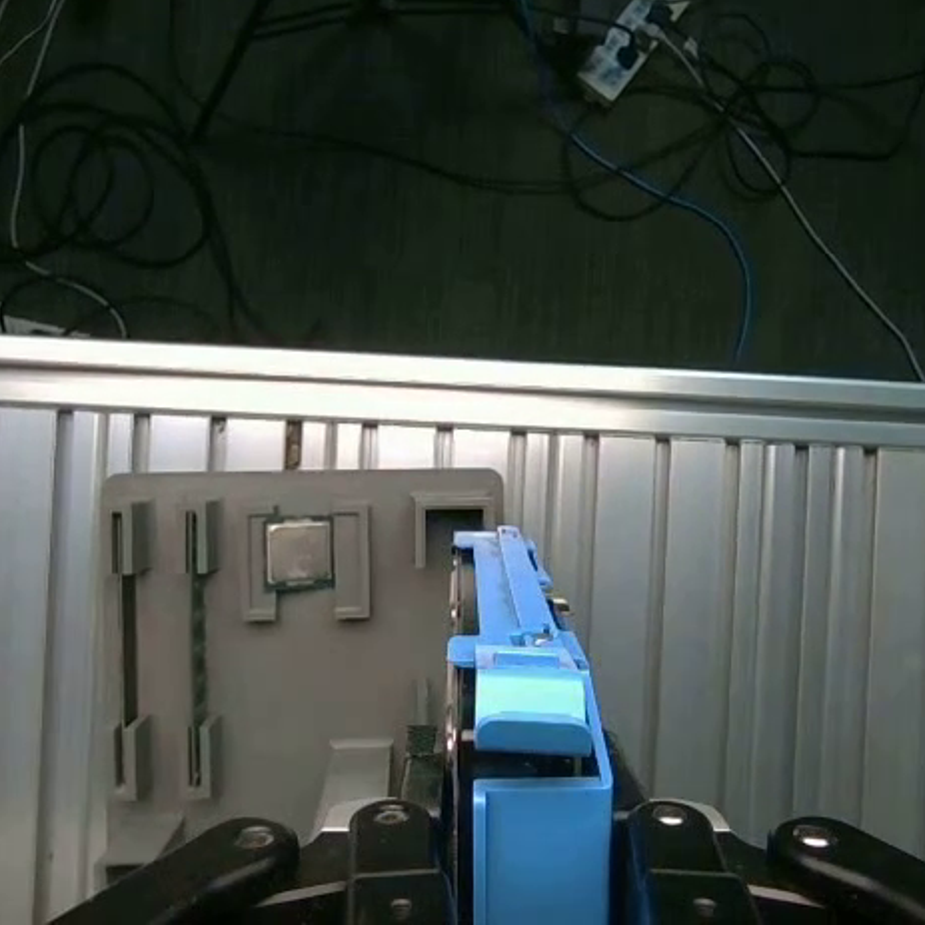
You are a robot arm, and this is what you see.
- Suppose a straight sweep across the picture passes the disk near 534,768 and then the processor chip near 298,550. Does it end on the left or right side?
- Left.
- If a cursor that belongs on the grey parts fixture near 236,628 sat on the disk near 534,768 instead, which way would it be off, left or right?
- Right.
- To make 'the disk near 534,768 is ___ the camera than the grey parts fixture near 236,628' true, which would you put in the blank, farther from or closer to?
- Closer to.
- If I add a logo on one half, which half keeps it off the grey parts fixture near 236,628, left or right?
- Right.
